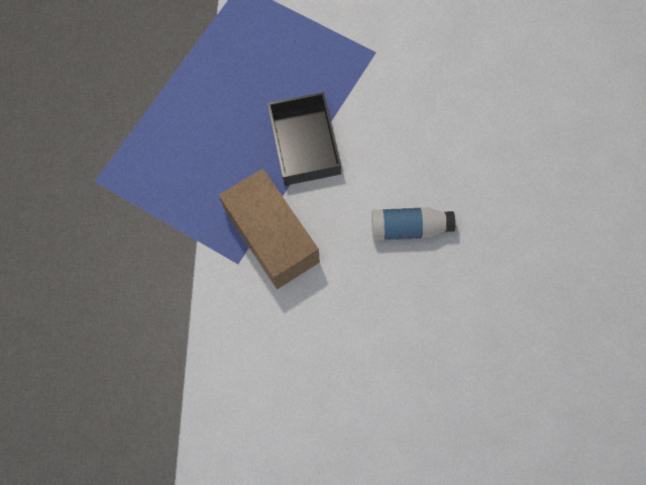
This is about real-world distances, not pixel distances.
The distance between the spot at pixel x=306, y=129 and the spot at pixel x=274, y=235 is 207 mm.
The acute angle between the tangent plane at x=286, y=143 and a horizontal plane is 0 deg.
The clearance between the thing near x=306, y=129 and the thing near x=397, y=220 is 80 mm.
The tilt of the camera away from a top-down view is 18 deg.
